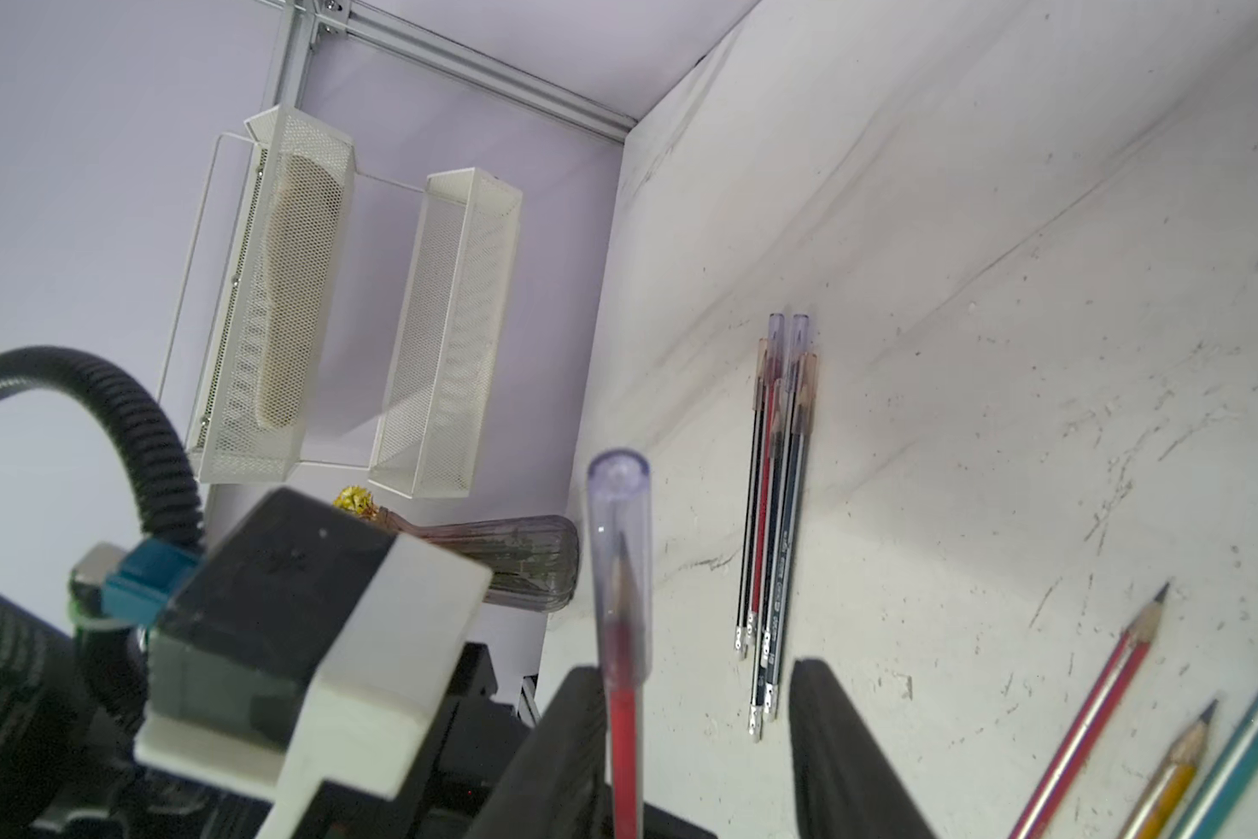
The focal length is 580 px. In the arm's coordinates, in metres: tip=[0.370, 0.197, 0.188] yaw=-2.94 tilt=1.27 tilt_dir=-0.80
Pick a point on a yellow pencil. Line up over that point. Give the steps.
Yellow pencil: at (1164, 792)
Where the gripper would land: (1196, 693)
Offset right in the picture ≈ -0.016 m
Offset up in the picture ≈ -0.024 m
Picture right, in the arm's axes = (cos(yaw), sin(yaw)) = (cos(-2.94), sin(-2.94)) = (-0.980, -0.200)
Picture up, in the arm's axes = (-sin(yaw), cos(yaw)) = (0.200, -0.980)
Move = offset right × picture right + offset up × picture up = -0.016 × (-0.980, -0.200) + (-0.024) × (0.200, -0.980) = (0.011, 0.027) m
New position = tip + move = (0.370, 0.197) + (0.011, 0.027) = (0.381, 0.224) m
Distance to move = √(0.011² + 0.027²) = 0.029 m
Lined up to begin with (within 0.02 m)? 0.029 ≥ 0.02, so no
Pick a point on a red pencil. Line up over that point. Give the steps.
Red pencil: at (1136, 639)
Where the gripper would land: (1196, 693)
Offset right in the picture ≈ -0.010 m
Offset up in the picture ≈ 0.014 m
Picture right, in the arm's axes = (cos(yaw), sin(yaw)) = (cos(-2.94), sin(-2.94)) = (-0.980, -0.200)
Picture up, in the arm's axes = (-sin(yaw), cos(yaw)) = (0.200, -0.980)
Move = offset right × picture right + offset up × picture up = -0.010 × (-0.980, -0.200) + 0.014 × (0.200, -0.980) = (0.013, -0.012) m
New position = tip + move = (0.370, 0.197) + (0.013, -0.012) = (0.383, 0.185) m
Distance to move = √(0.013² + (-0.012)²) = 0.018 m
Lined up to begin with (within 0.02 m)? 0.018 < 0.02, so yes
